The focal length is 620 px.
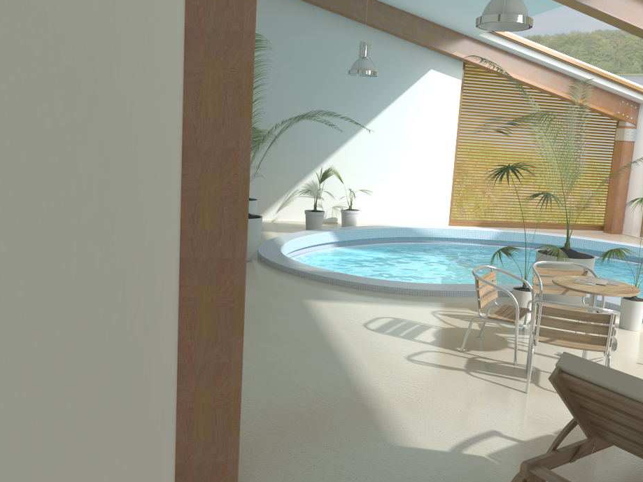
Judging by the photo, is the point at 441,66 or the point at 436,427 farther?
the point at 441,66

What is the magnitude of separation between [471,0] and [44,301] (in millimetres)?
11771

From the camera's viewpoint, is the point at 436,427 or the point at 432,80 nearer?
the point at 436,427

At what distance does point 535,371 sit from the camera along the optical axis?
16.9 ft

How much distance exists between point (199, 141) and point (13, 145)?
2577 mm

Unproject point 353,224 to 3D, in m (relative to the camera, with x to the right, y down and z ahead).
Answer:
(0.68, -0.34, 13.06)

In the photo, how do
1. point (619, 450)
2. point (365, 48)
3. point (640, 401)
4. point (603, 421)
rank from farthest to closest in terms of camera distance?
point (365, 48) → point (619, 450) → point (603, 421) → point (640, 401)

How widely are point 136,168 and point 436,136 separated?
44.2 feet

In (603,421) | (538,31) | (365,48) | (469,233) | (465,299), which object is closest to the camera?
(603,421)

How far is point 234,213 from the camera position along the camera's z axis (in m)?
2.83

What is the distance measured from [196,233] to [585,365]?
1.89 meters

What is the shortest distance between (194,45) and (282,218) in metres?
10.7

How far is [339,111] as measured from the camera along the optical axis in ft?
43.3

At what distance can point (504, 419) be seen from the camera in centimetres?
419

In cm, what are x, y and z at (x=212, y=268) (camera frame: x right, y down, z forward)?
(-50, 13, 285)

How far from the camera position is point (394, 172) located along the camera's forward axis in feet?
44.8

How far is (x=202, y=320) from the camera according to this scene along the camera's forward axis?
288 centimetres

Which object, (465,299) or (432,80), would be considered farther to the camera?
(432,80)

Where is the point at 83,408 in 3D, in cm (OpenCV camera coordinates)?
(-15, 11, 40)

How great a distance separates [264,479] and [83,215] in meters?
3.20

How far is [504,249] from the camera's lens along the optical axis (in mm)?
6717

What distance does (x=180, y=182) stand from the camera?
2.67m

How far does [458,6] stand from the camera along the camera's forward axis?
11.5 m
